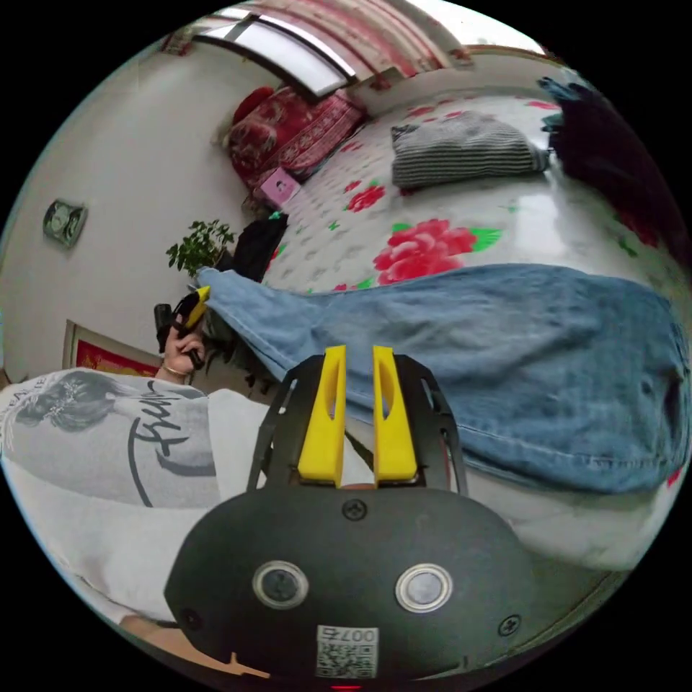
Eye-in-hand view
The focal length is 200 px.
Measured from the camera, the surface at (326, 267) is 53.0 cm away.
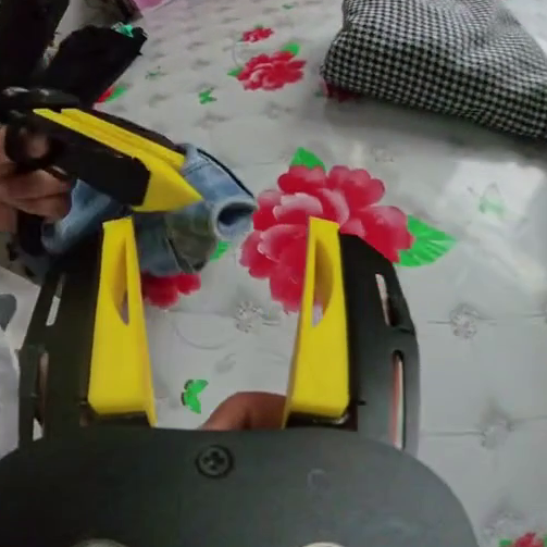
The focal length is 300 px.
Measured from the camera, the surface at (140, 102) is 59.8 cm away.
